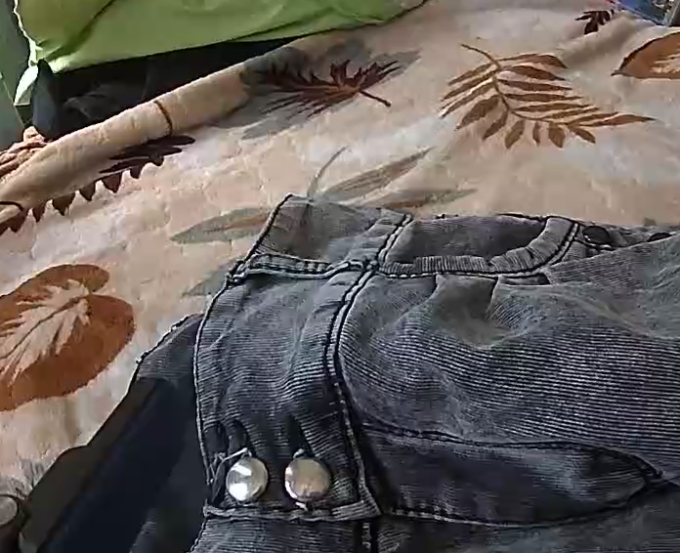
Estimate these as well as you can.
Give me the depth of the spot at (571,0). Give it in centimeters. 50.5
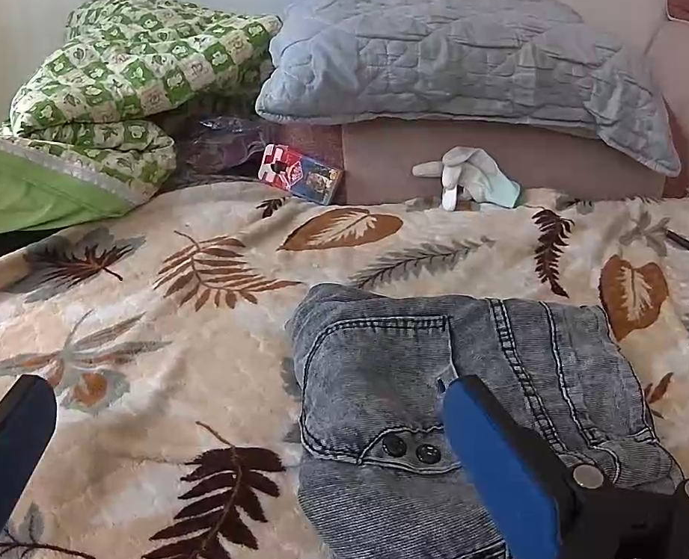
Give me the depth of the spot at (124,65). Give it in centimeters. 53.8
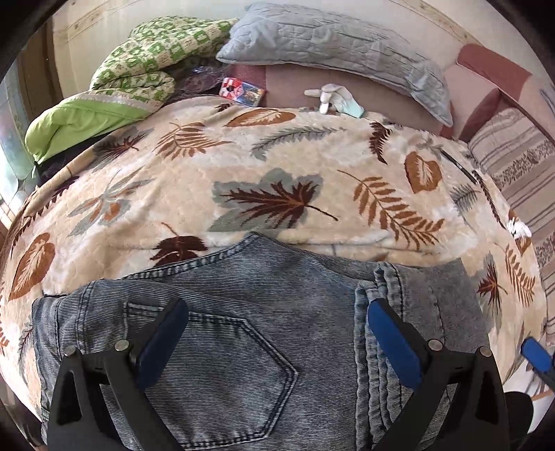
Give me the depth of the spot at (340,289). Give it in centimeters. 18.9
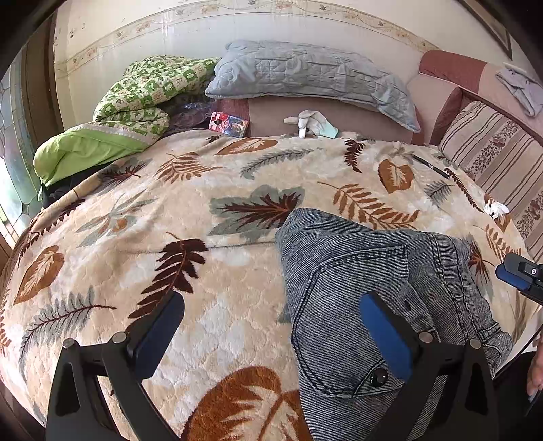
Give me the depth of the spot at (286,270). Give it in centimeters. 19.5
